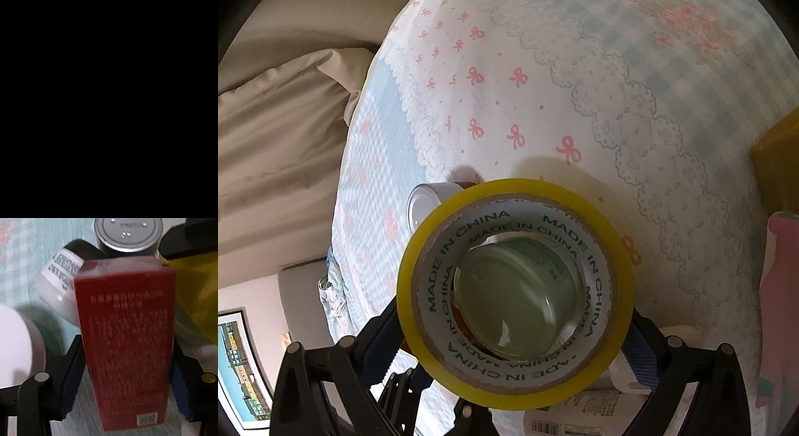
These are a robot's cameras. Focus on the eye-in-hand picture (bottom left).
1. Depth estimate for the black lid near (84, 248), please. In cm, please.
12.2 centimeters
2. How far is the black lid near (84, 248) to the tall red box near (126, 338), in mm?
71 millimeters
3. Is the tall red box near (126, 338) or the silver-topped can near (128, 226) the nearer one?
The tall red box
